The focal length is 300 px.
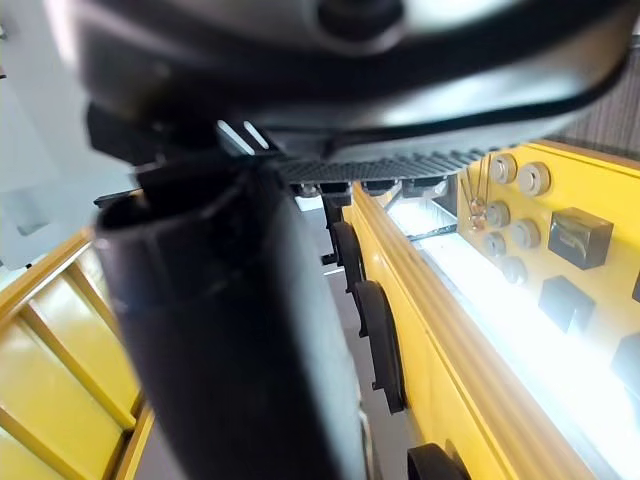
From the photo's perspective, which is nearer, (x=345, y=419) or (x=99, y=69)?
(x=99, y=69)

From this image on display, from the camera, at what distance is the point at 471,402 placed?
222 mm

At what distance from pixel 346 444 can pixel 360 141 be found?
0.064 metres

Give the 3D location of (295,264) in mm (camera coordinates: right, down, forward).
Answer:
(-6, 4, 58)

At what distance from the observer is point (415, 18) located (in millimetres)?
41

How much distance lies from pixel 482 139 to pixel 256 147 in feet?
0.148

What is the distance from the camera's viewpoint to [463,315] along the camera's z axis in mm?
279

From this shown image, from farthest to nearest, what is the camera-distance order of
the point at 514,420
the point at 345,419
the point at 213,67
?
the point at 514,420
the point at 345,419
the point at 213,67

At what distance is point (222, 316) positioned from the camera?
4.8 cm

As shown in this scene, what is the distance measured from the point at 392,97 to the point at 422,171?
30 mm

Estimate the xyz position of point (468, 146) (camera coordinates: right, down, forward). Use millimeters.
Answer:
(30, -20, 63)

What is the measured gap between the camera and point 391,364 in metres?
0.526

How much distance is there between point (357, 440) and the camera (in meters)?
0.070

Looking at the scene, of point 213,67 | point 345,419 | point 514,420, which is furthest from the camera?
point 514,420

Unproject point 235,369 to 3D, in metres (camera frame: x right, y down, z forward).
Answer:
(-0.015, 0.021, 0.050)

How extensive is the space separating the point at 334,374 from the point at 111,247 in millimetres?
47

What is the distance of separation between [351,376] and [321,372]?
1.5cm

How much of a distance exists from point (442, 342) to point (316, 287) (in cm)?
24.0

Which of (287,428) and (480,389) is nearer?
(287,428)

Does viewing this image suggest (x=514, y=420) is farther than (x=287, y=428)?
Yes

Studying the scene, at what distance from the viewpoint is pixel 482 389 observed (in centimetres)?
22.5

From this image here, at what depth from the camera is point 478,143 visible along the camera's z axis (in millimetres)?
62

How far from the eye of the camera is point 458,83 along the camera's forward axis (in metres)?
0.047
